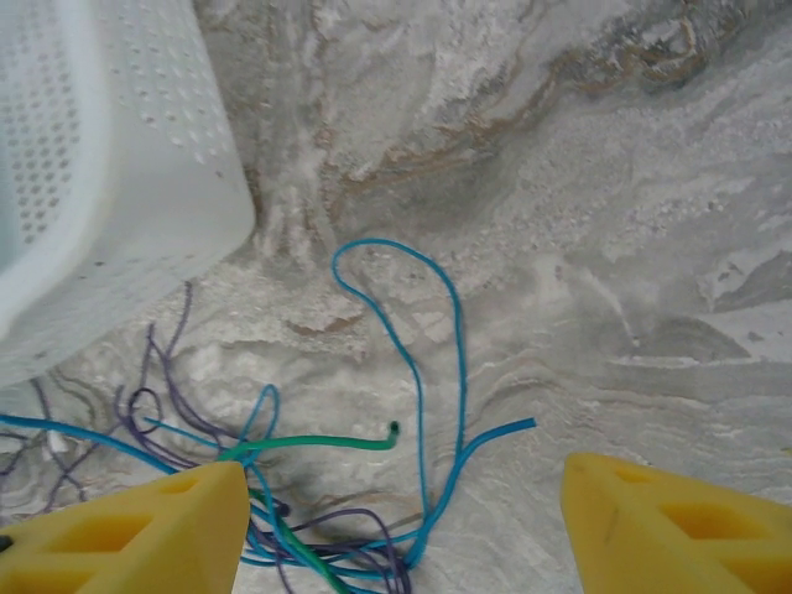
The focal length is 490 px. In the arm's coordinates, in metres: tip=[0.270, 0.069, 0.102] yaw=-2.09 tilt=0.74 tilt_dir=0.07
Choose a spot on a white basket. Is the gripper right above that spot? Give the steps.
White basket: pixel (111, 151)
Going straight down, the gripper lands at: (516, 428)
Offset right in the picture ≈ -0.071 m
Offset up in the picture ≈ 0.077 m
Picture right, in the arm's axes = (cos(yaw), sin(yaw)) = (cos(-2.09), sin(-2.09)) = (-0.496, -0.868)
Picture up, in the arm's axes = (-sin(yaw), cos(yaw)) = (0.868, -0.496)
Move = offset right * picture right + offset up * picture up = -0.071 * (-0.496, -0.868) + 0.077 * (0.868, -0.496) = (0.102, 0.023) m
New position = tip + move = (0.270, 0.069) + (0.102, 0.023) = (0.372, 0.092) m
Length of the move = sqrt(0.102^2 + 0.023^2) = 0.105 m
Lined up (within 0.02 m)? 0.105 >= 0.02, so no
